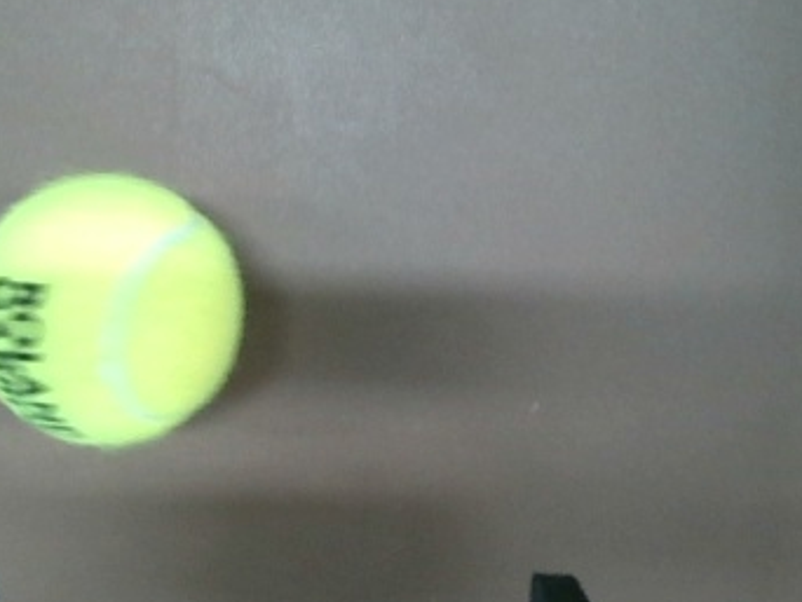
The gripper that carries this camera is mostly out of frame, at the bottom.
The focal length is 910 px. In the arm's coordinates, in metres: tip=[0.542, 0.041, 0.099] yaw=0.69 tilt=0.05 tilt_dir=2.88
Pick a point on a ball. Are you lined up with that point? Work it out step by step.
Ball: at (104, 286)
Going straight down, the gripper lands at: (302, 444)
Error right in the picture: about -0.043 m
Error up in the picture: about 0.052 m
Picture right, in the arm's axes = (cos(yaw), sin(yaw)) = (cos(0.69), sin(0.69)) = (0.771, 0.637)
Picture up, in the arm's axes = (-sin(yaw), cos(yaw)) = (-0.637, 0.771)
Move = error right * picture right + error up * picture up = -0.043 * (0.771, 0.637) + 0.052 * (-0.637, 0.771) = (-0.066, 0.013) m
New position = tip + move = (0.542, 0.041) + (-0.066, 0.013) = (0.476, 0.054) m
Length of the move = sqrt((-0.066)^2 + 0.013^2) = 0.067 m
Lined up (within 0.02 m)? 0.067 >= 0.02, so no
